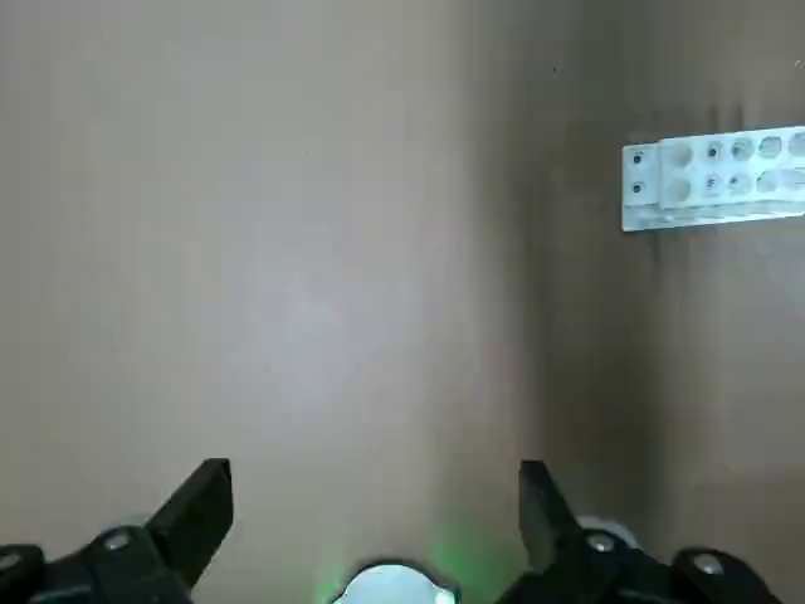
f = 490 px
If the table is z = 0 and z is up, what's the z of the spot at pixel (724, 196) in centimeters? 8.1cm
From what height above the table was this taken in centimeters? 59.8cm
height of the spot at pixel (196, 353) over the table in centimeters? 0.0cm
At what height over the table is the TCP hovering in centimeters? 45.9cm
